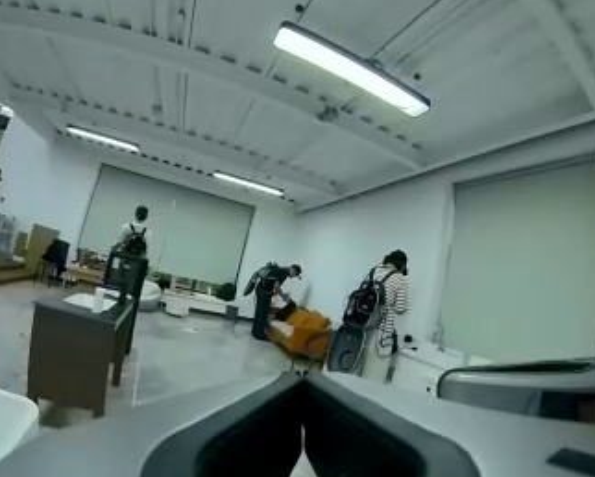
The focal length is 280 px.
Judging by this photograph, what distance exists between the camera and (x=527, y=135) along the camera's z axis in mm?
1868

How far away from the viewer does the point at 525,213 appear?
83.62 inches

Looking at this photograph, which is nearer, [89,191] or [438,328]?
[438,328]

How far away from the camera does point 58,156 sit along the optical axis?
394.8 centimetres

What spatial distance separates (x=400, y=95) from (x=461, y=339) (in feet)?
7.481

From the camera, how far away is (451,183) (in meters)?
2.867

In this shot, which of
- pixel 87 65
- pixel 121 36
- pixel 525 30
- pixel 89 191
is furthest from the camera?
pixel 89 191

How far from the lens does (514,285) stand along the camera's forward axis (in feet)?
6.861

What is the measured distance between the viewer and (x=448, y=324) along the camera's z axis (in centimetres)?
260.4

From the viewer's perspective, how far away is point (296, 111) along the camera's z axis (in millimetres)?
2475

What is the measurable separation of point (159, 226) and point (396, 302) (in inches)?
167.60

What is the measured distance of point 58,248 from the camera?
412.0 cm

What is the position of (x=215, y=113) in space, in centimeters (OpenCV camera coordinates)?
(-100.4, -151.9, 316.3)

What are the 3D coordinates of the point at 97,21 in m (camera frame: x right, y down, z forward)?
(-1.755, -1.883, 1.753)

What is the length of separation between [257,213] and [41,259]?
4.095m

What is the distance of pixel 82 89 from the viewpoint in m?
2.914

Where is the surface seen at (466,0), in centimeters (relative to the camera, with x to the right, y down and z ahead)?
(98.2, -138.4, 117.3)

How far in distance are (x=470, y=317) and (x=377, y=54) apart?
242.9 centimetres

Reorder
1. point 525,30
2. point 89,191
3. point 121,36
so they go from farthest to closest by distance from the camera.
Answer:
point 89,191 > point 121,36 > point 525,30

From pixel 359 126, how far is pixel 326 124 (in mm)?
357

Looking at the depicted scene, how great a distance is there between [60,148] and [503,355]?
22.288 feet

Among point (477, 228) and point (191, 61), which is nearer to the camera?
point (191, 61)
